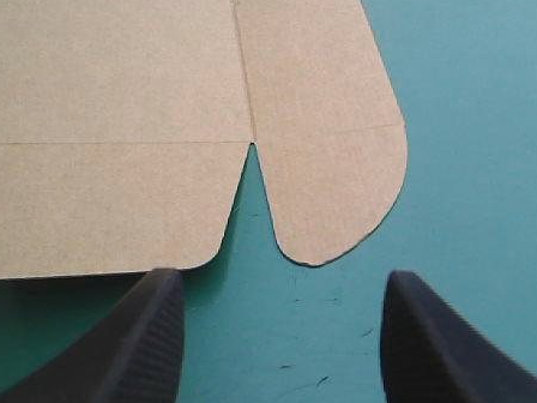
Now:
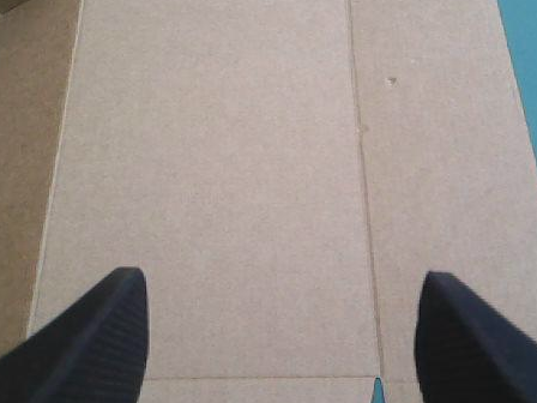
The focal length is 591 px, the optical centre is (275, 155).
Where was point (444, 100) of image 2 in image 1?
out of view
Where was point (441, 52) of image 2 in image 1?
out of view
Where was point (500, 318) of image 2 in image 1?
on the gripper
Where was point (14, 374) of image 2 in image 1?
on the gripper
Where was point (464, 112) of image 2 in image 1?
out of view
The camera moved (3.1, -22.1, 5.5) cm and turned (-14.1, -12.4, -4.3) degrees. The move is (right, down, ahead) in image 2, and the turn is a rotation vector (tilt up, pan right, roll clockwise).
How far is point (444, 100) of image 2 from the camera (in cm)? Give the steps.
In image 1: out of view, so can't triangulate
Estimated depth ≈ 37.6 cm
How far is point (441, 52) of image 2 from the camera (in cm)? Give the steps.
In image 1: out of view, so can't triangulate
Estimated depth ≈ 39.2 cm
